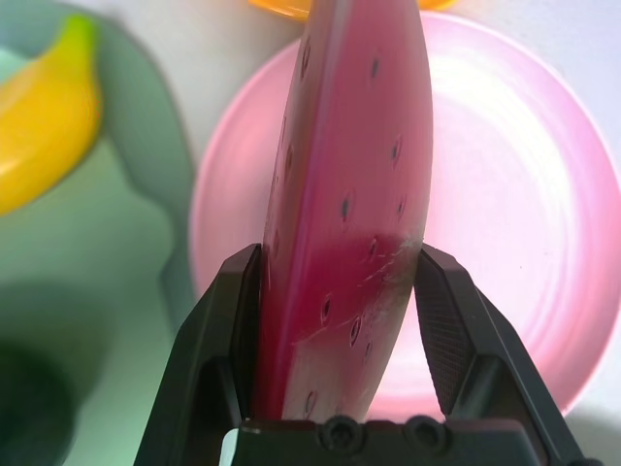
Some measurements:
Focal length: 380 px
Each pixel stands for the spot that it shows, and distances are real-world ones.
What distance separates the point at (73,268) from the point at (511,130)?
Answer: I'd say 208 mm.
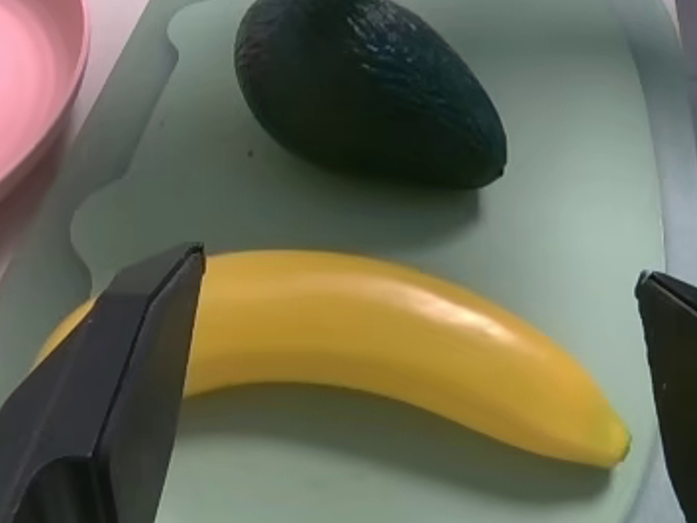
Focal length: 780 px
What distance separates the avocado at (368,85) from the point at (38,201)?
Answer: I'd say 108 mm.
